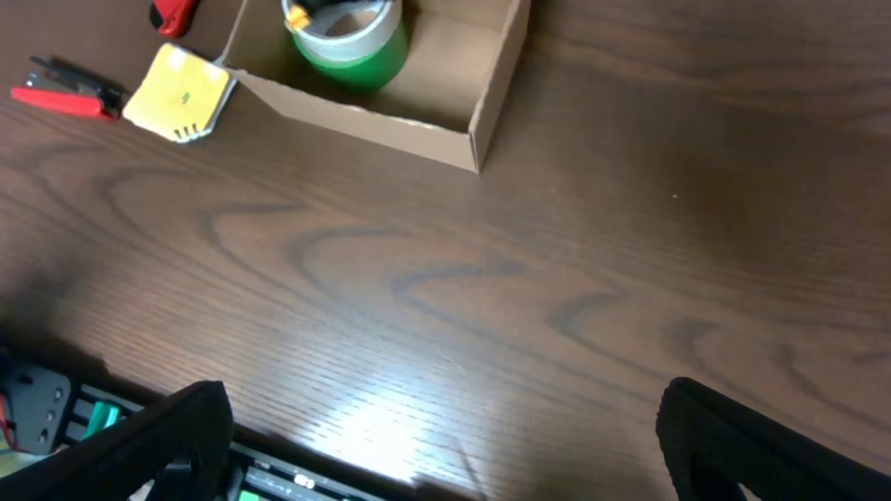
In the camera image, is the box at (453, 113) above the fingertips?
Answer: yes
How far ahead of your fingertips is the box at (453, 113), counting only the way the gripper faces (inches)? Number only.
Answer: 13.3
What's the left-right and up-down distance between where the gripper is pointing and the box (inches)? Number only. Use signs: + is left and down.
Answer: [-0.3, -0.6]
